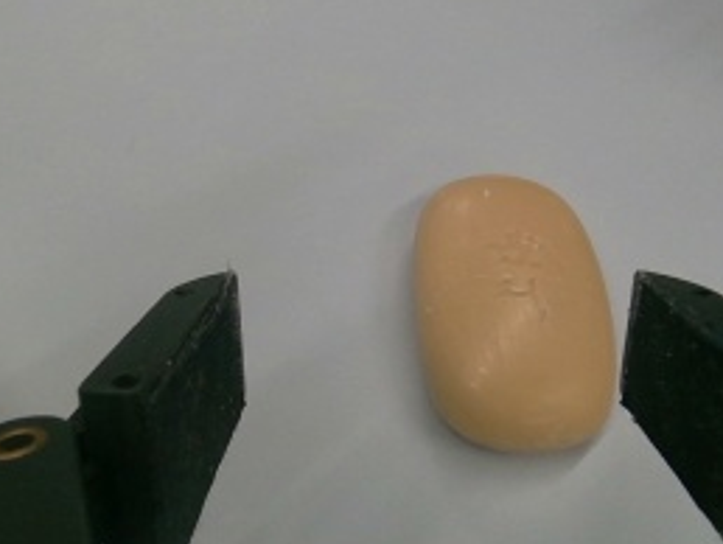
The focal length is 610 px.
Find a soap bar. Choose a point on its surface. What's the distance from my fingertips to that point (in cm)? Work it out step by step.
Where the fingertips would meet: at (422, 318), depth ≈ 11.4 cm
Soap bar: at (511, 309), depth ≈ 16.8 cm
Ahead = object depth - fingertip depth = 16.8 - 11.4 = 5.4 cm
Right of the fingertips ≈ 2.9 cm
Down from the fingertips ≈ 0.1 cm
Straight-line distance = √(ahead² + right² + down²) = √(5.4² + 2.9² + 0.1²) = 6.1 cm
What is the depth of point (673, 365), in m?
0.086
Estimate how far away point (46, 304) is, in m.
0.187
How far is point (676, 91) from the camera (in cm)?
26.2
